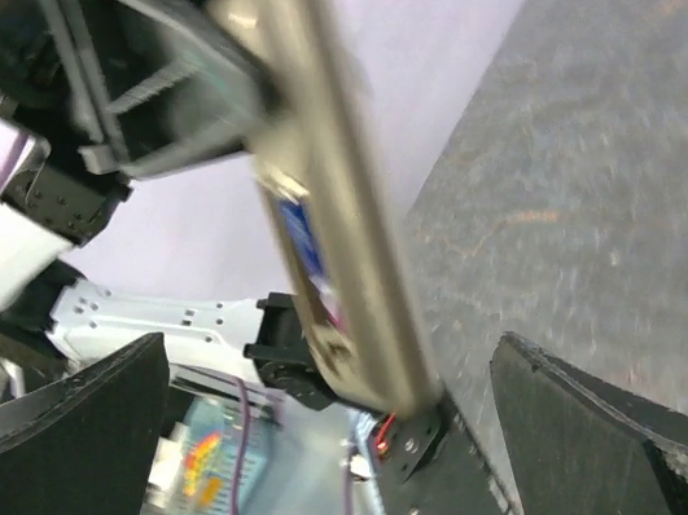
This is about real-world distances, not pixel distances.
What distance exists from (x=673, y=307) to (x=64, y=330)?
465mm

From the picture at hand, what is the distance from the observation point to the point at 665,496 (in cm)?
7.1

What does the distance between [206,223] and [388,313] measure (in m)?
0.643

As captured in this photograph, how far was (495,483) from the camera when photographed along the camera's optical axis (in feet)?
1.211

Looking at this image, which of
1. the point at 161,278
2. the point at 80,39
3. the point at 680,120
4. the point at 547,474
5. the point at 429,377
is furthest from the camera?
the point at 161,278

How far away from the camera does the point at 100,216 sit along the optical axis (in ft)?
1.088

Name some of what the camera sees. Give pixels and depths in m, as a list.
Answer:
- tan shell [341,227]: 0.151 m
- blue battery [305,242]: 0.164 m

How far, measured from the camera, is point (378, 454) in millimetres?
522

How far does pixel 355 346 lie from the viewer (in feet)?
0.531

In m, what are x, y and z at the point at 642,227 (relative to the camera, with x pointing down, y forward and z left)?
(-0.018, 0.347, -0.183)

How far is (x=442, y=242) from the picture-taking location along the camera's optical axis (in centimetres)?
59.5

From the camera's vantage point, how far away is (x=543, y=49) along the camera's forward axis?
559 millimetres

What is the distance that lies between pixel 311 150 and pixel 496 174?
429mm

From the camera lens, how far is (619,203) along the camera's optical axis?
373mm

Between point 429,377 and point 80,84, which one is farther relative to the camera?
point 80,84

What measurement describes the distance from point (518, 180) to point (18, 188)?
391mm

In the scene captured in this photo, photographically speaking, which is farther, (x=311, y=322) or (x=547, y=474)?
(x=311, y=322)

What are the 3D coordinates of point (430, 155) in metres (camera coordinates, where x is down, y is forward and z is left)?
(-0.138, 0.775, -0.119)
